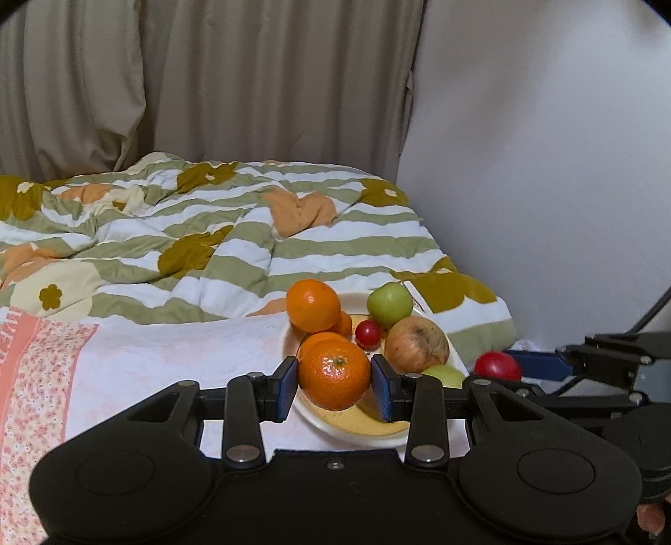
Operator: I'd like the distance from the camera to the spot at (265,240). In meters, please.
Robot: 0.758
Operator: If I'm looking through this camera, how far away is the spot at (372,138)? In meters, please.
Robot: 1.351
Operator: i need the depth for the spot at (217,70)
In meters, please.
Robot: 0.952
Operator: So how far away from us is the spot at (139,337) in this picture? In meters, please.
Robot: 0.332
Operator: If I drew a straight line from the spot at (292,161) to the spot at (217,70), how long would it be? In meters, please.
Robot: 0.561
